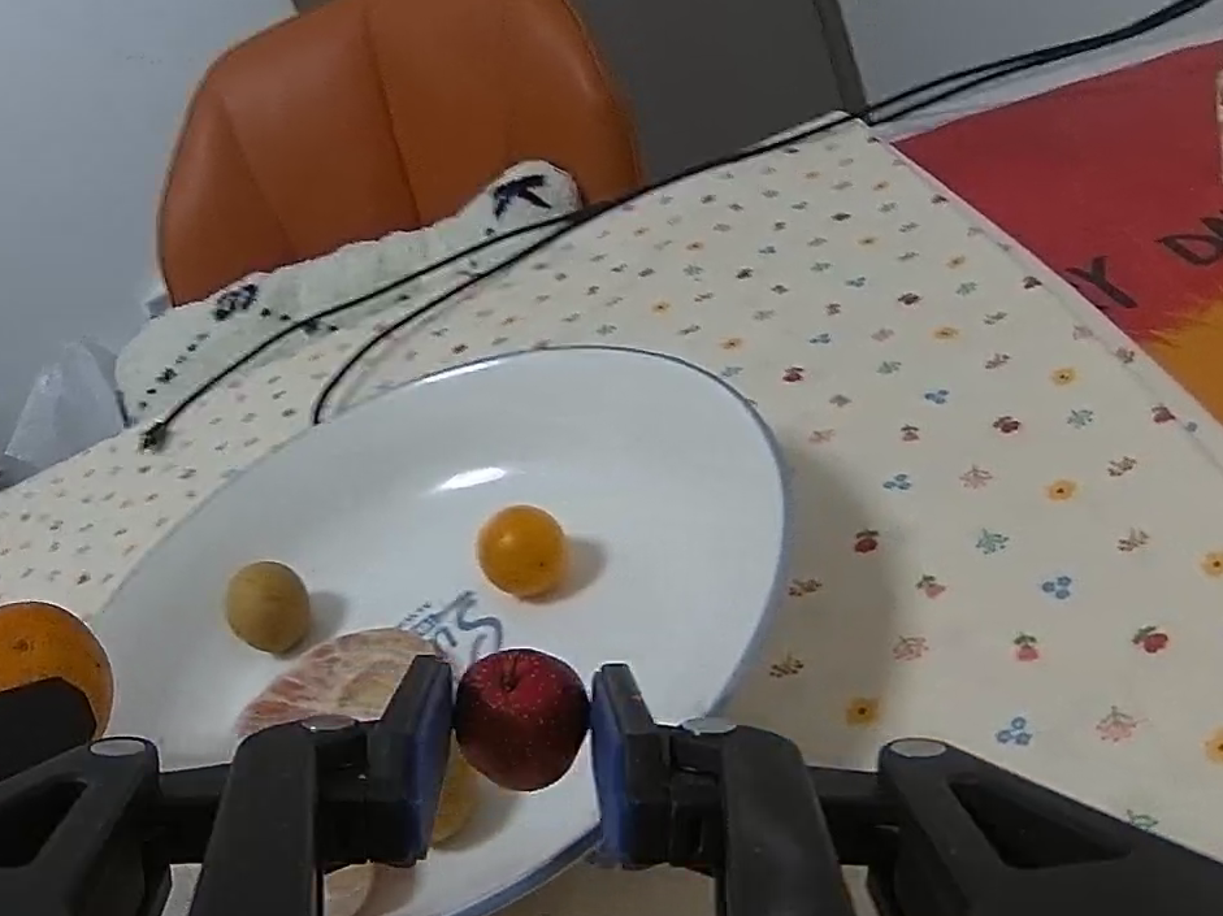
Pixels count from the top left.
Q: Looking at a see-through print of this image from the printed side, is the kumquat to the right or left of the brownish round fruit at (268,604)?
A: right
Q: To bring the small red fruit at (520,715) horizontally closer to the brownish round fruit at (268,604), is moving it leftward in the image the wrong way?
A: no
